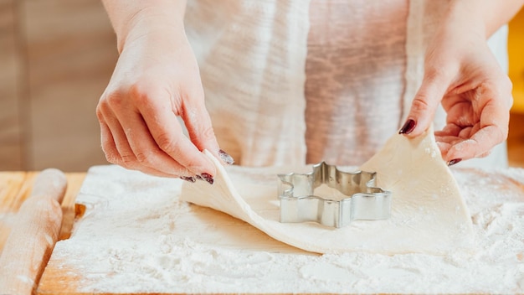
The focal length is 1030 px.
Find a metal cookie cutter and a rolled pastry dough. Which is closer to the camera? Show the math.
Metal cookie cutter: at (332, 209), depth ≈ 78.5 cm
Rolled pastry dough: at (397, 173), depth ≈ 86.8 cm
Depths: 78.5 < 86.8
Closer to the camera: metal cookie cutter
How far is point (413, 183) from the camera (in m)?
0.843
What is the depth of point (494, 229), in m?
0.806
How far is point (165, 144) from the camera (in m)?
0.737
